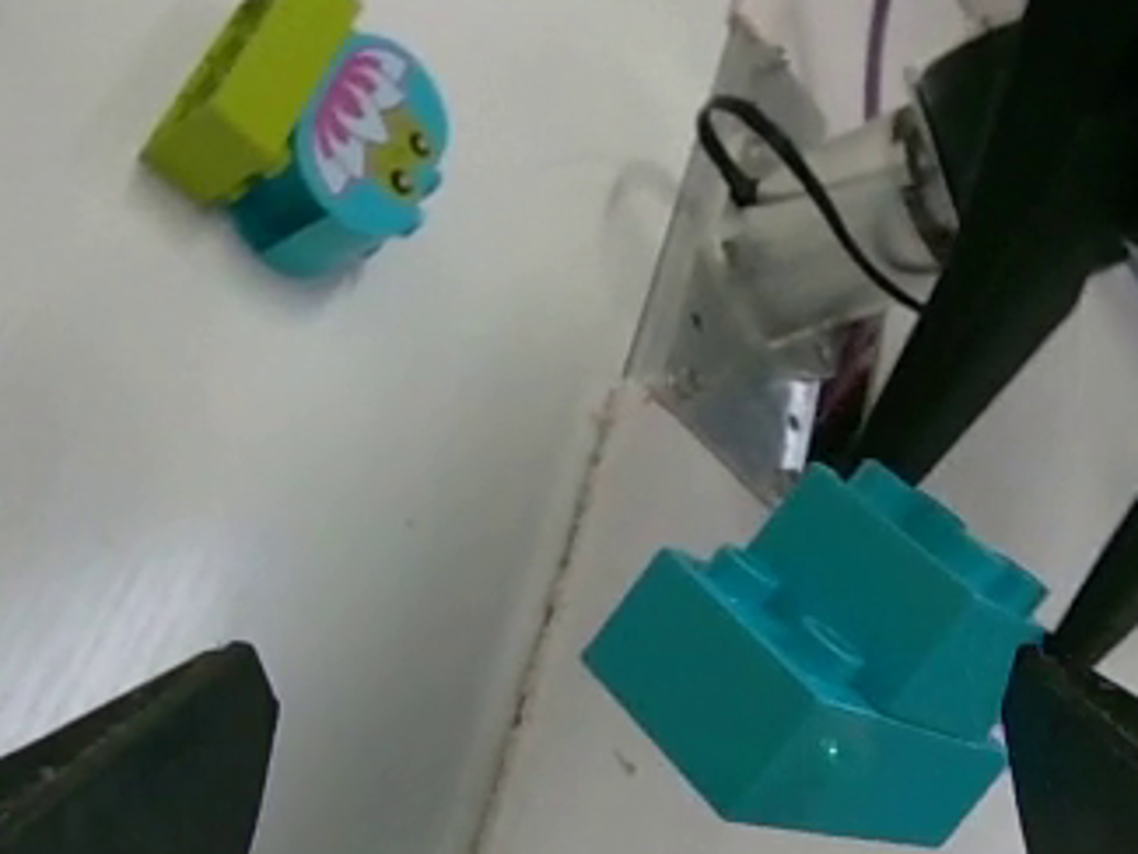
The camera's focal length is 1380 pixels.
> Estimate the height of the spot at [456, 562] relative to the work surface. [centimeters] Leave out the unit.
0.0
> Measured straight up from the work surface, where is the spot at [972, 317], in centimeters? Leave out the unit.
20.2
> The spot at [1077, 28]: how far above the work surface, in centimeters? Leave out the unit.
22.7
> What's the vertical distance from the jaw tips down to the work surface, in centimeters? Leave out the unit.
18.1
